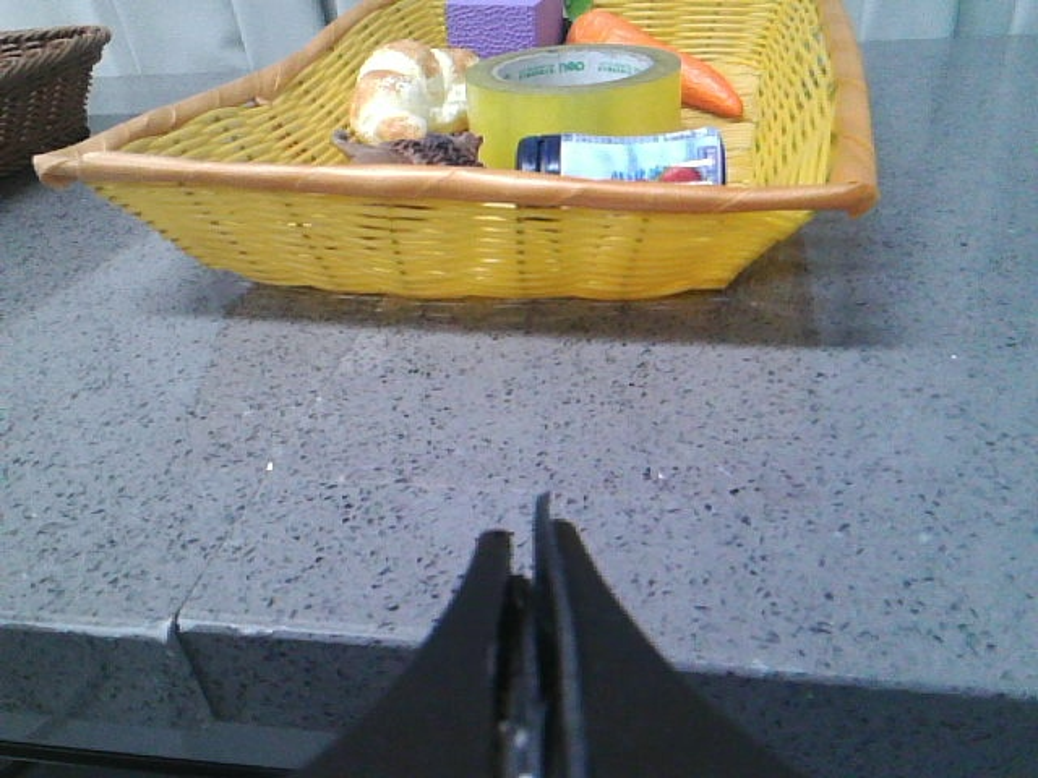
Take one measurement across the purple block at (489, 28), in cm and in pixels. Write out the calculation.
Actual size ≈ 7.6 cm
Opposite edges: (448, 28), (561, 28)
Apparent size = 561 - 448 = 113 px
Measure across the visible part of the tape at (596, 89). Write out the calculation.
Actual size ≈ 10.4 cm
Opposite edges: (470, 119), (678, 71)
Apparent size = √((678 - 470)² + (119 - 71)²) = 213 px
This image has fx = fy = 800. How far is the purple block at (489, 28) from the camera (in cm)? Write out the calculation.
Distance from the camera = focal length · actual size / apparent size = 800 · 7.6 / 113 = 53.8 cm
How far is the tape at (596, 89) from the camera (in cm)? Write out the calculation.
Distance from the camera = focal length · actual size / apparent size = 800 · 10.4 / 213 = 39.1 cm
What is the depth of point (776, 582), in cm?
19.1
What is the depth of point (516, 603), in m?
0.094
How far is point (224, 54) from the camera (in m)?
0.749
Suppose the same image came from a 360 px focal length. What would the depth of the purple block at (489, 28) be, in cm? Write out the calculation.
Distance from the camera = focal length · actual size / apparent size = 360 · 7.6 / 113 = 24.2 cm
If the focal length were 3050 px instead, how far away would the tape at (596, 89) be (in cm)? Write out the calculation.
Distance from the camera = focal length · actual size / apparent size = 3050 · 10.4 / 213 = 148.9 cm
